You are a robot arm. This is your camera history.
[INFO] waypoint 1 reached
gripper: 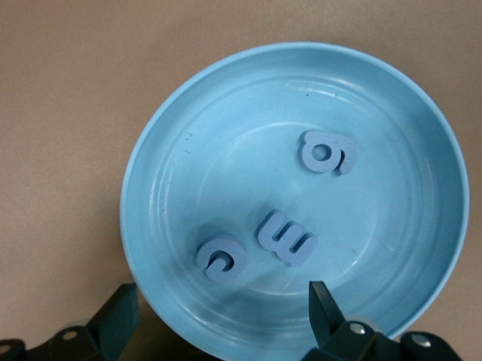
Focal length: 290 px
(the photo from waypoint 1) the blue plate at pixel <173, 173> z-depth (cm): 17.6
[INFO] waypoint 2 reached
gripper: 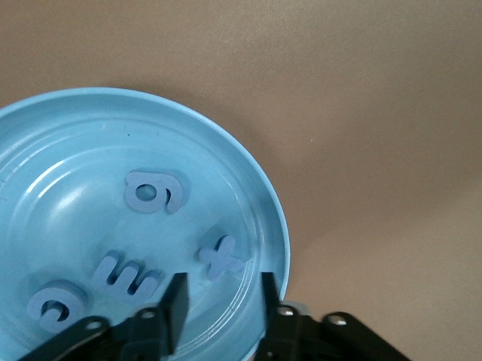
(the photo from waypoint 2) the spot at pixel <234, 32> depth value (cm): 16.8
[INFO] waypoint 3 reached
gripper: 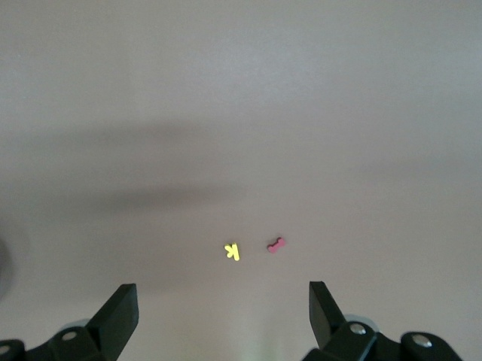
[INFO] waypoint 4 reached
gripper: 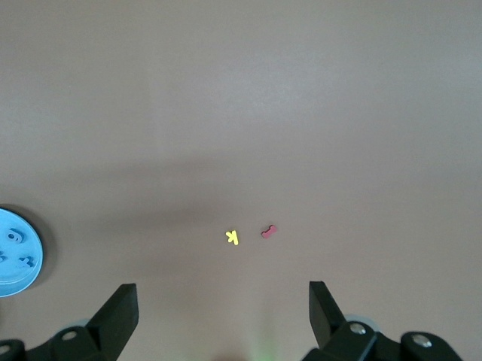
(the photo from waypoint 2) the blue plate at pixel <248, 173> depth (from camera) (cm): 16.7
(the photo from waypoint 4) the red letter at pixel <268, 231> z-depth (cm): 64.3
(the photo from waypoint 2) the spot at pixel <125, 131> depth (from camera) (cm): 16.1
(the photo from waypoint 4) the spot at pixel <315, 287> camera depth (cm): 14.3
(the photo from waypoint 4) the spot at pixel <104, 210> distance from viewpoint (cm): 61.7
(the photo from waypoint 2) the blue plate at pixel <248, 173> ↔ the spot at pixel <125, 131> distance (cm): 7.3
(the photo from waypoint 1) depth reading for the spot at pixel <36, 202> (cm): 19.0
